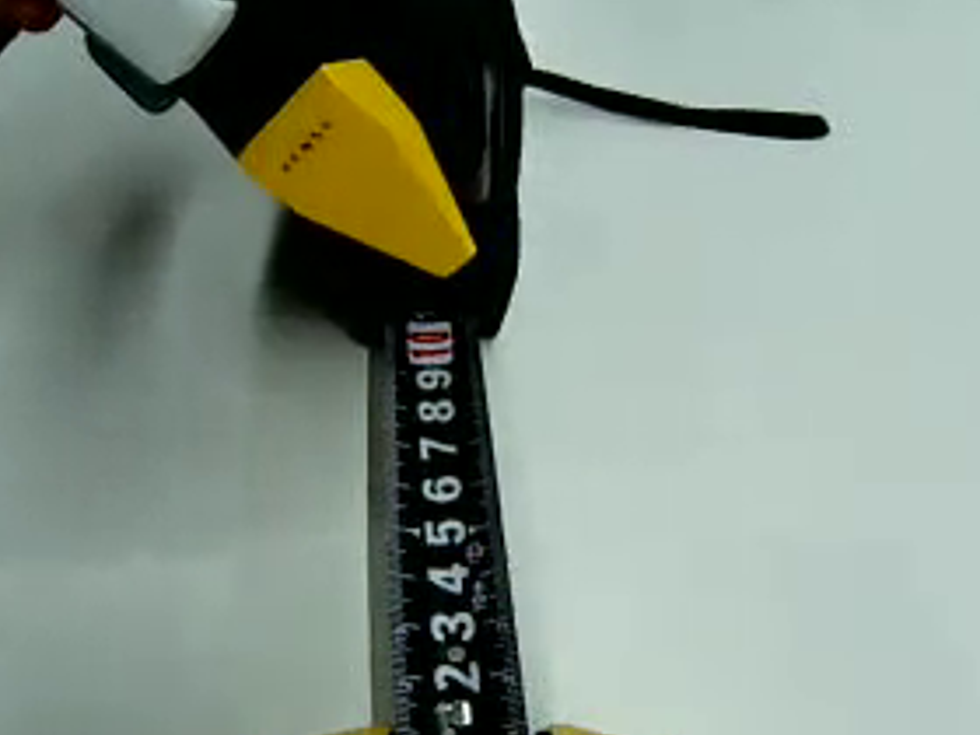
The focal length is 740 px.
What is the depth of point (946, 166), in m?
0.276
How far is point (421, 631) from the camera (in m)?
0.124
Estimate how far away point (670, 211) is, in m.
0.235
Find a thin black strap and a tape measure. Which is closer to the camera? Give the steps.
Thin black strap: at (768, 124), depth ≈ 27.0 cm
Tape measure: at (449, 621), depth ≈ 12.5 cm
Comparison: 12.5 < 27.0
Answer: tape measure
